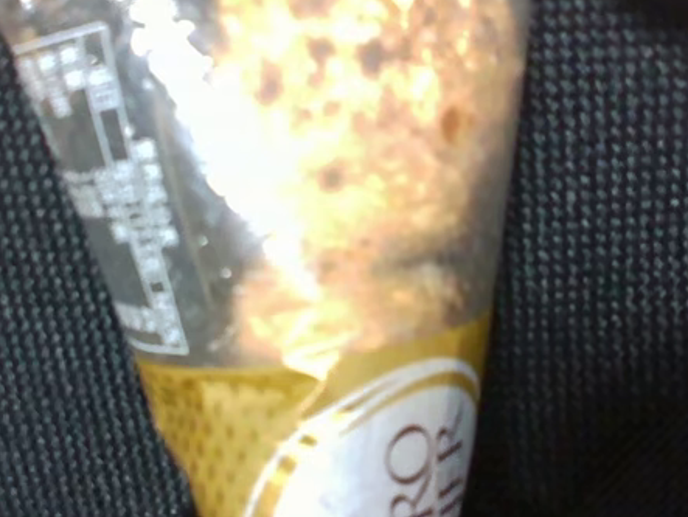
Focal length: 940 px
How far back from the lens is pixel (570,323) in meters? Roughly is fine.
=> about 0.12 m
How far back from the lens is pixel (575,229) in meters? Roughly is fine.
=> about 0.12 m
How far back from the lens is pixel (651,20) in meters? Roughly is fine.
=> about 0.11 m
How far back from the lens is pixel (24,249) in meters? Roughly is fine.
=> about 0.12 m
